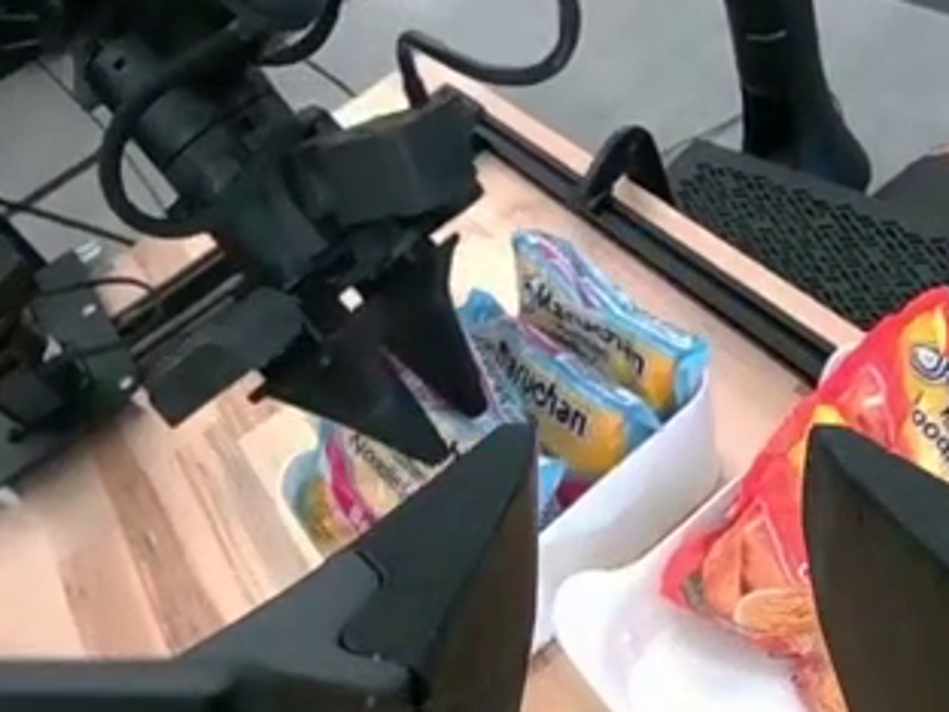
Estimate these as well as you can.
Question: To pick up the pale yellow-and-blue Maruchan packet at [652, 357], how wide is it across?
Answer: 1.5 in

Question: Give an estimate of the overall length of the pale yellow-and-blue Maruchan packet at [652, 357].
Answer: 4.2 in

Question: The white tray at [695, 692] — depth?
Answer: 17.4 in

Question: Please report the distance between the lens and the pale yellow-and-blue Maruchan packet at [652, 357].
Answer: 18.7 in

